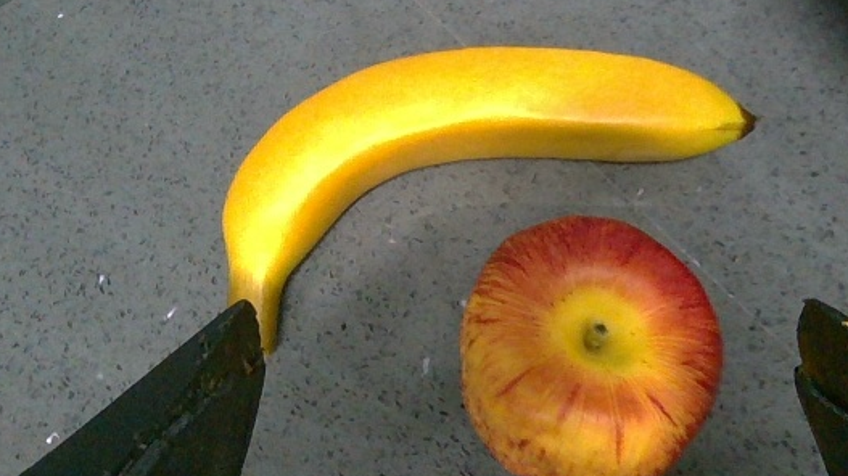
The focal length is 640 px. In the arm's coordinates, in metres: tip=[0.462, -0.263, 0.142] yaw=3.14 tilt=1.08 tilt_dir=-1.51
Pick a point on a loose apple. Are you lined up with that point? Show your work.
Loose apple: at (592, 354)
Where the gripper would land, going straight down: (517, 387)
Gap right in the picture ≈ 0.017 m
Gap up in the picture ≈ 0.008 m
Picture right, in the arm's axes = (cos(yaw), sin(yaw)) = (cos(3.14), sin(3.14)) = (-1.000, 0.002)
Picture up, in the arm's axes = (-sin(yaw), cos(yaw)) = (-0.002, -1.000)
Move = gap right * picture right + gap up * picture up = 0.017 * (-1.000, 0.002) + 0.008 * (-0.002, -1.000) = (-0.017, -0.008) m
Target = tip + move = (0.462, -0.263) + (-0.017, -0.008) = (0.445, -0.271) m
Distance to move = sqrt((-0.017)^2 + (-0.008)^2) = 0.019 m
Lined up (within 0.02 m)? 0.019 < 0.02, so yes
